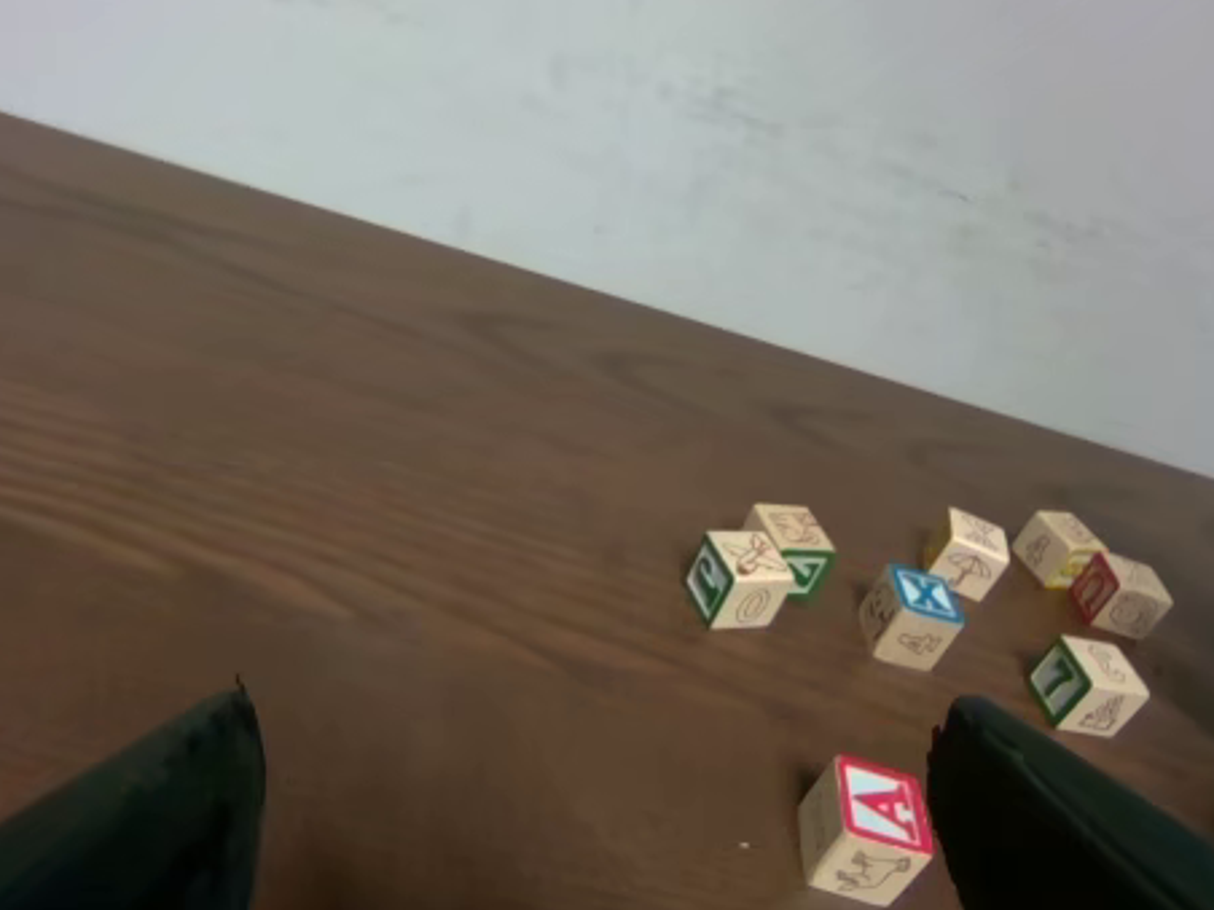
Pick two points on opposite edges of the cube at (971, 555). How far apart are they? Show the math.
True span ≈ 3.6 cm
Opposite edges: (937, 534), (1001, 574)
Span in pixels = sqrt((1001 - 937)^2 + (574 - 534)^2) = 75 px
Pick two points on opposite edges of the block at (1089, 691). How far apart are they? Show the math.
True span ≈ 4.1 cm
Opposite edges: (1050, 652), (1120, 723)
Span in pixels = sqrt((1120 - 1050)^2 + (723 - 652)^2) = 100 px
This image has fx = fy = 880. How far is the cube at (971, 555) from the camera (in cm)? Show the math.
Distance from the camera = focal length * true span / span in pixels = 880 * 3.6 / 75 = 42.2 cm
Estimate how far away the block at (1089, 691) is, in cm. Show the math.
Distance from the camera = focal length * true span / span in pixels = 880 * 4.1 / 100 = 36.1 cm
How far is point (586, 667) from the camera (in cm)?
32.5
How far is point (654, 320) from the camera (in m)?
0.600
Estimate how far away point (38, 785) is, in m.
0.230
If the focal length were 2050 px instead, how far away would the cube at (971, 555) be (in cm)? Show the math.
Distance from the camera = focal length * true span / span in pixels = 2050 * 3.6 / 75 = 98.4 cm
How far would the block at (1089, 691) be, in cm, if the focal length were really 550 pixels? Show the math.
Distance from the camera = focal length * true span / span in pixels = 550 * 4.1 / 100 = 22.6 cm
